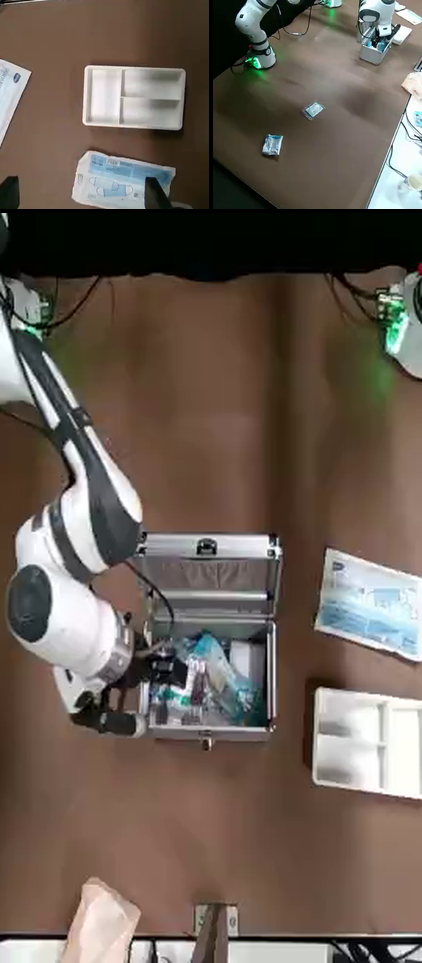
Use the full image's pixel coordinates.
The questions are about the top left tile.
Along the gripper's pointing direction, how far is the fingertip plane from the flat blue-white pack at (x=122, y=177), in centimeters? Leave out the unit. 36.8
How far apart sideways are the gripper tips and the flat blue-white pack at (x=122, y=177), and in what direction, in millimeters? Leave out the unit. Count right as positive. +73
